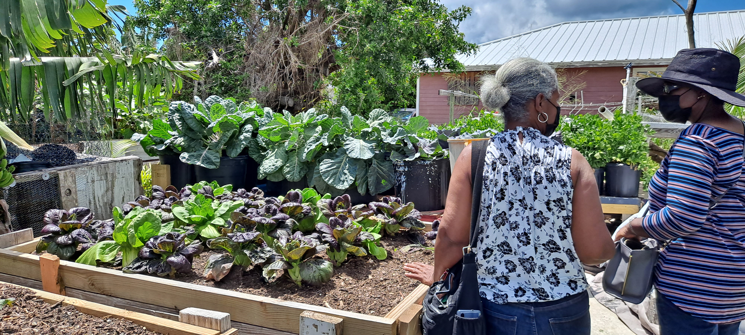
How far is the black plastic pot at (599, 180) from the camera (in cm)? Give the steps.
Edges: (598, 168), (602, 194)
Physical size ~ 24.6 cm
Apparent size = sqrt((602 - 598)**2 + (194 - 168)**2) = 26 px
Focal length ~ 430 px
Depth = focal length * physical size / apparent size = 430 * 24.6 / 26 = 406.8 cm
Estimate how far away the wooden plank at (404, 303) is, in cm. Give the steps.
Edges: (392, 318), (428, 285)
Physical size ~ 21.4 cm
Apparent size = sqrt((428 - 392)**2 + (318 - 285)**2) = 49 px
Depth = focal length * physical size / apparent size = 430 * 21.4 / 49 = 187.8 cm
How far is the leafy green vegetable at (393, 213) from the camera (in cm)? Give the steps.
Edges: (369, 203), (424, 227)
Physical size ~ 39.4 cm
Apparent size = sqrt((424 - 369)**2 + (227 - 203)**2) = 60 px
Depth = focal length * physical size / apparent size = 430 * 39.4 / 60 = 282.4 cm
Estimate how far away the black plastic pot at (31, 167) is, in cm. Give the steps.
Edges: (11, 173), (54, 166)
Physical size ~ 33.2 cm
Apparent size = sqrt((54 - 11)**2 + (173 - 166)**2) = 44 px
Depth = focal length * physical size / apparent size = 430 * 33.2 / 44 = 324.5 cm
